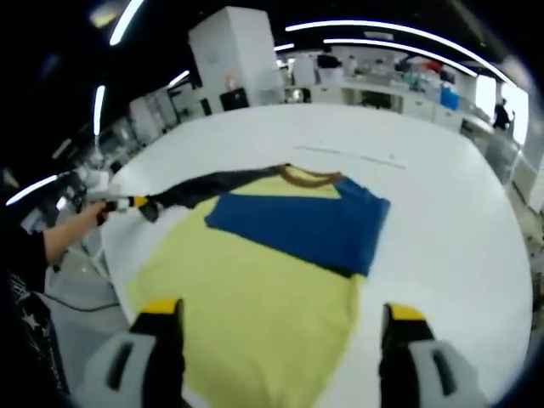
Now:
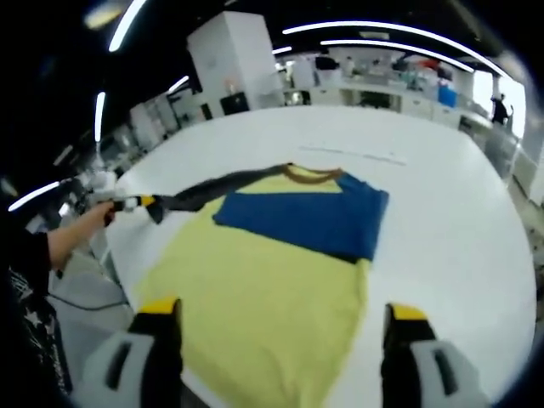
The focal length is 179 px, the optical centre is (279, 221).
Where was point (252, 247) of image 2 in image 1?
[243, 254]
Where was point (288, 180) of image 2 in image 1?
[285, 183]
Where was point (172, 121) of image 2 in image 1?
[171, 116]
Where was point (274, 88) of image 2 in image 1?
[274, 85]
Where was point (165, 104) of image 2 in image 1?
[165, 97]
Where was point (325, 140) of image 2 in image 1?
[325, 140]
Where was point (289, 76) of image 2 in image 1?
[290, 73]
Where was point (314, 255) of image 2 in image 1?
[307, 265]
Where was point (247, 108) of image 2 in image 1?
[247, 104]
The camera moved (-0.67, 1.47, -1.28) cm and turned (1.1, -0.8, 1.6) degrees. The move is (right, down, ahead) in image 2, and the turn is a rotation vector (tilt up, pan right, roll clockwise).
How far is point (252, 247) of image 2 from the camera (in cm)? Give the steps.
Match in image 1: (243, 254)
Lens distortion: small
With the camera's turn undone = (243, 254) rotated by (-1.1, 0.8, -1.6) degrees = (246, 258)
Disparity in y = 258 - 247 = 11 px
Pixels from centre = 258 - 221 = 37 px
Depth = (focal length · move down - pixels from centre · move ahead) / disparity = (179 · 1.47 - 37 · (-1.28)) / 11 = (263.13 - (-47.36)) / 11 = 310.49 / 11 = 28.2 cm
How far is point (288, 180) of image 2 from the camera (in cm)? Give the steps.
Match in image 1: (285, 183)
Lens distortion: small
With the camera's turn undone = (285, 183) rotated by (-1.1, 0.8, -1.6) degrees = (286, 186)
Disparity in y = 186 - 180 = 6 px, too small to triangulate
Estimated depth ≈ 37.3 cm
